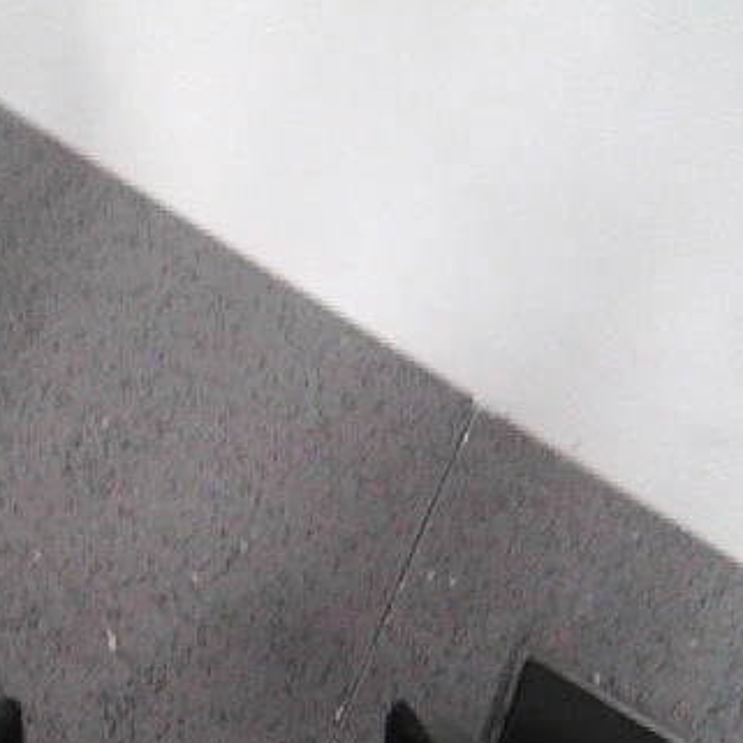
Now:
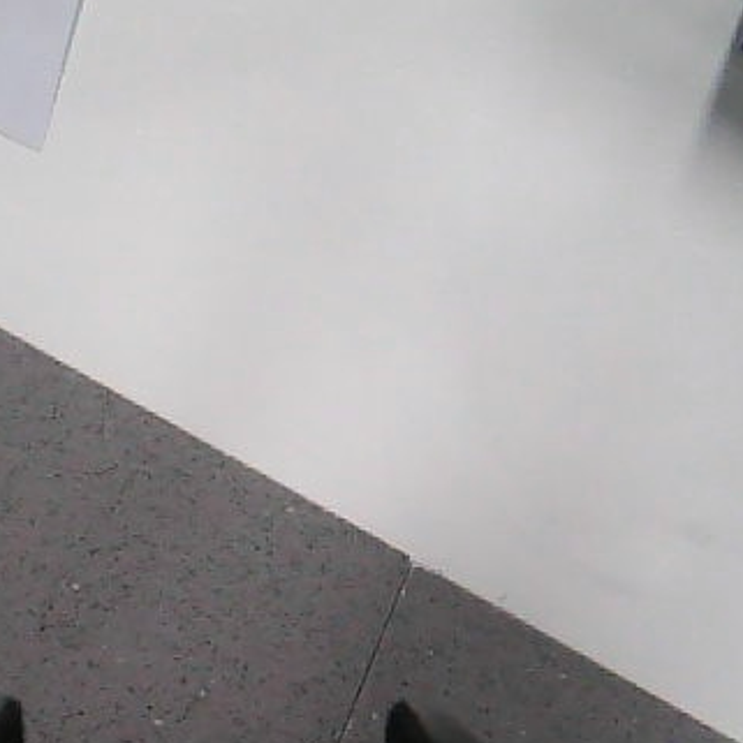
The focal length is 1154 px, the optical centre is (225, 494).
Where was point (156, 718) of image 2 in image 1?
[193, 573]
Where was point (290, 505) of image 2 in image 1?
[345, 336]
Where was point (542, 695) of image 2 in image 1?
[612, 556]
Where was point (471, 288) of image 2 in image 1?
[591, 85]
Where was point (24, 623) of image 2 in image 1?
[48, 463]
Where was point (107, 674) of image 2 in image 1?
[139, 523]
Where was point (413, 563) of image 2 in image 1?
[478, 405]
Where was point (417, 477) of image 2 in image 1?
[495, 310]
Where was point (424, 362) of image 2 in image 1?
[521, 175]
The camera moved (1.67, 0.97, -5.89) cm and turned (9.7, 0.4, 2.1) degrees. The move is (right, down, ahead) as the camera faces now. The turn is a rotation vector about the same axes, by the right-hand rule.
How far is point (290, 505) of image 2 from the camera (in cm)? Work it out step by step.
In image 1: (345, 336)
Lens distortion: small
Without the rotation = (345, 336) rotated by (-9.7, -0.4, -2.1) degrees = (334, 528)
Shift in x = 334 − 290 = 44 px
Pixels from centre = 334 − 225 = 109 px
Depth = (focal length × move right − pixels from centre × move ahead) ÷ shift = (1154 × 1.67 − 109 × (-5.89)) ÷ 44 = (1927.18 − (-642.01)) ÷ 44 = 2569.19 ÷ 44 = 58.4 cm
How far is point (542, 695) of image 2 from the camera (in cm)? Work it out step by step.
In image 1: (612, 556)
Lens distortion: small
Without the rotation = (612, 556) rotated by (-9.7, -0.4, -2.1) degrees = (617, 741)
Shift in x = 617 − 542 = 75 px
Pixels from centre = 617 − 225 = 392 px
Depth = (focal length × move right − pixels from centre × move ahead) ÷ shift = (1154 × 1.67 − 392 × (-5.89)) ÷ 75 = (1927.18 − (-2308.88)) ÷ 75 = 4236.06 ÷ 75 = 56.5 cm
